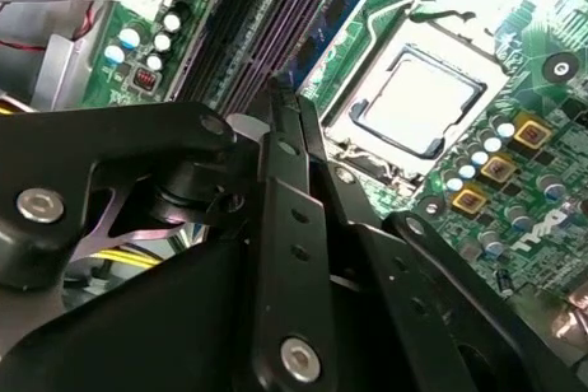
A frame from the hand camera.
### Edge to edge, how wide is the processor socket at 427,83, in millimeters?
about 46 mm

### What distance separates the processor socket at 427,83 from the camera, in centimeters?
about 18.6 cm

